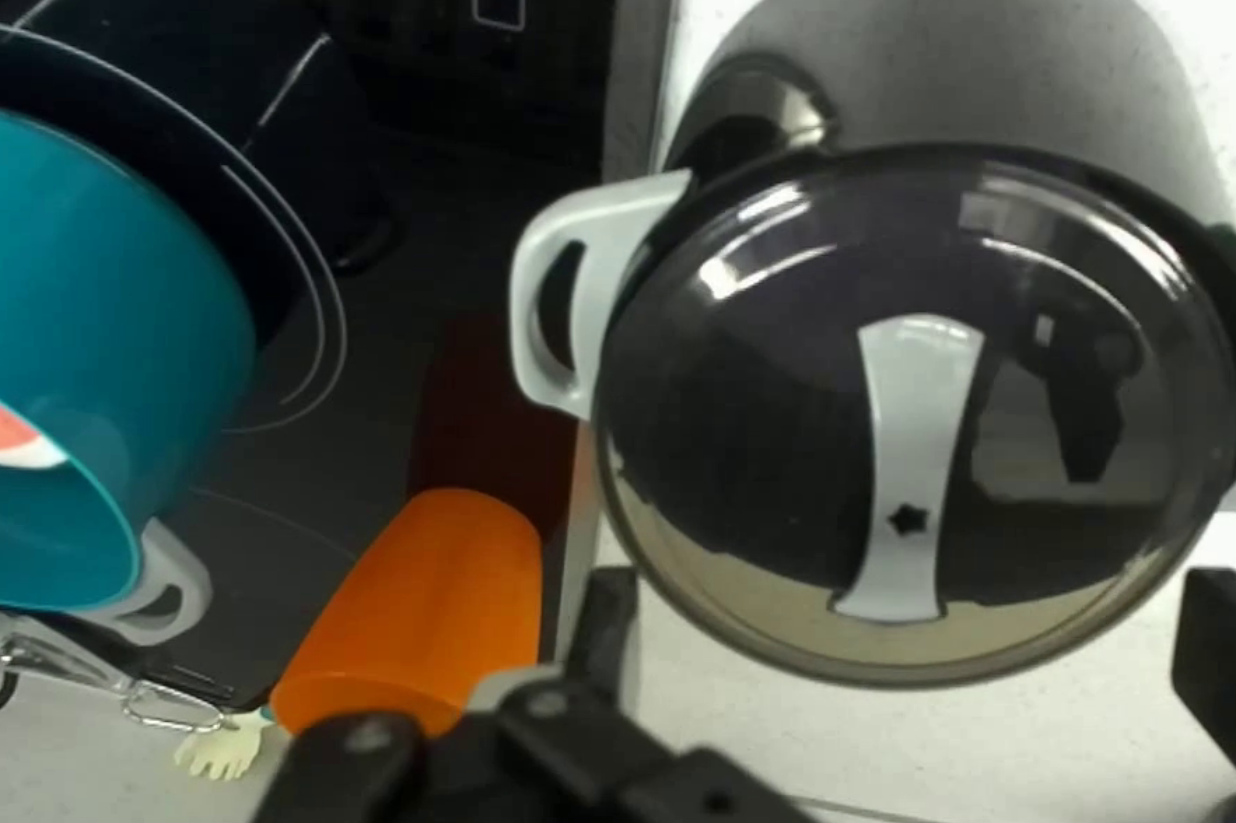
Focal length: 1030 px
Between the lid near (x=917, y=482) and the orange cup near (x=426, y=626), the distance is 0.181 m.
For the lid near (x=917, y=482), the width is 0.106 m.
